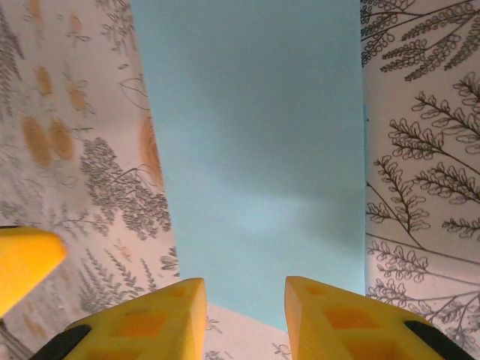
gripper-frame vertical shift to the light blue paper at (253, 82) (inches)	2.3 up
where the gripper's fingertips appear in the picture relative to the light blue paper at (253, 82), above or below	below
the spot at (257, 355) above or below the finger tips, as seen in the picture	below
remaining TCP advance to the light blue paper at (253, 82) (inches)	1.8
